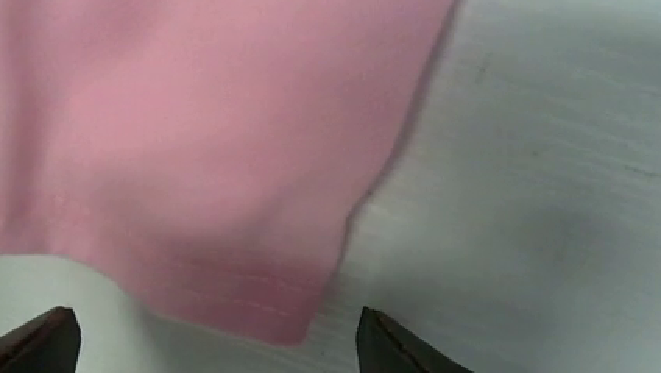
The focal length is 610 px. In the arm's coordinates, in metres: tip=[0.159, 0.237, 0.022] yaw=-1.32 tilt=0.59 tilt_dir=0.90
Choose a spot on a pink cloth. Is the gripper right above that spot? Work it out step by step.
Pink cloth: at (141, 77)
Spot straight below the gripper: (237, 303)
Offset right in the image ≈ -0.024 m
Offset up in the image ≈ 0.057 m
Image right, in the arm's axes = (cos(yaw), sin(yaw)) = (cos(-1.32), sin(-1.32)) = (0.248, -0.969)
Image up, in the arm's axes = (-sin(yaw), cos(yaw)) = (0.969, 0.248)
Move = offset right × image right + offset up × image up = -0.024 × (0.248, -0.969) + 0.057 × (0.969, 0.248) = (0.049, 0.037) m
New position = tip + move = (0.159, 0.237) + (0.049, 0.037) = (0.208, 0.274) m
Distance to move = √(0.049² + 0.037²) = 0.061 m
Lined up (within 0.02 m)? 0.061 ≥ 0.02, so no
